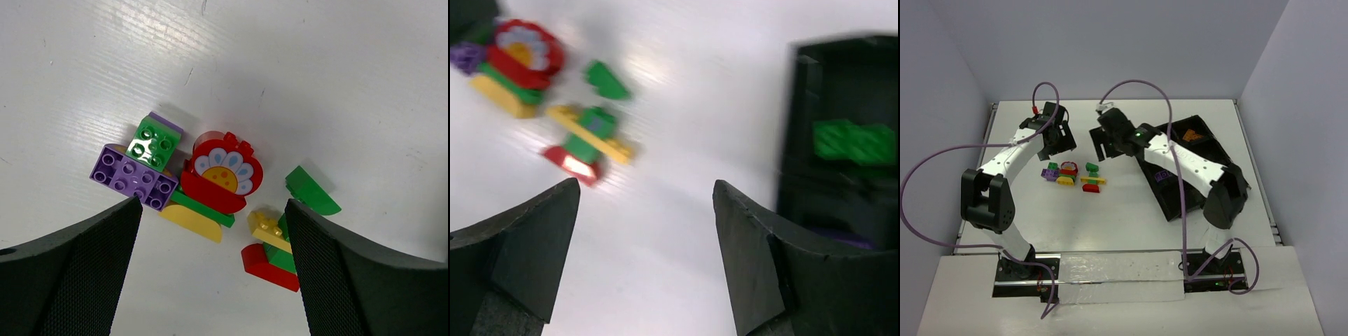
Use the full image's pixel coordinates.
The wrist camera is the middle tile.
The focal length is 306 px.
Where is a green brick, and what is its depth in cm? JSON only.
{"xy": [854, 141], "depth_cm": 28.4}
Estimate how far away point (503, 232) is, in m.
0.081
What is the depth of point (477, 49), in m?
0.300
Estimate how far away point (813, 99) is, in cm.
27.3
